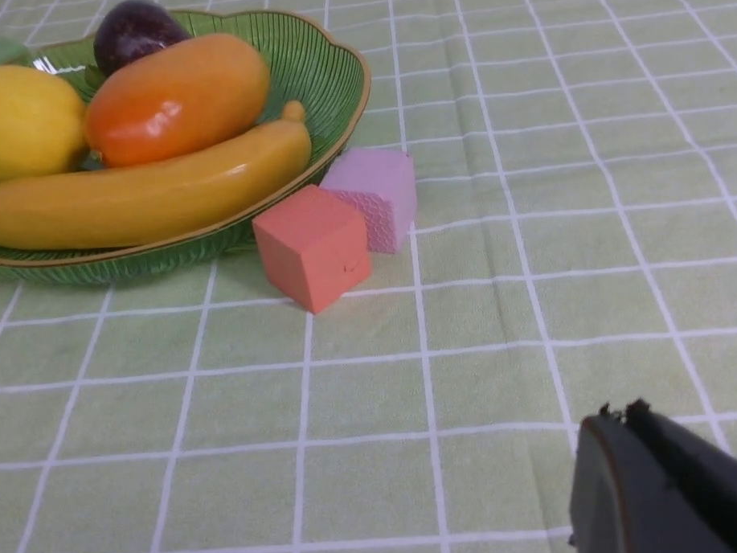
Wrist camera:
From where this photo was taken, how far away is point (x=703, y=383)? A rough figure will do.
26 cm
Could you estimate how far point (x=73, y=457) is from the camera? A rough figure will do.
27 cm
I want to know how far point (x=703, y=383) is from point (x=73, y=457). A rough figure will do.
23 cm
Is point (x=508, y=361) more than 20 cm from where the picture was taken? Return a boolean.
true
